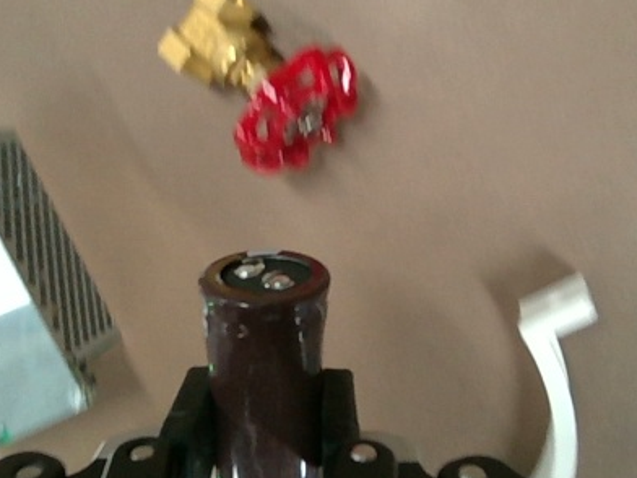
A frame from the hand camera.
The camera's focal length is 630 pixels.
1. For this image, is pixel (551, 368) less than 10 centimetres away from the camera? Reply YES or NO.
NO
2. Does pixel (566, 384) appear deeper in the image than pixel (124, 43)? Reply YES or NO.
NO
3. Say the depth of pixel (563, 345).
I'd estimate 24.1 centimetres.
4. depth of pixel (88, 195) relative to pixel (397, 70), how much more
4.7 centimetres, approximately.
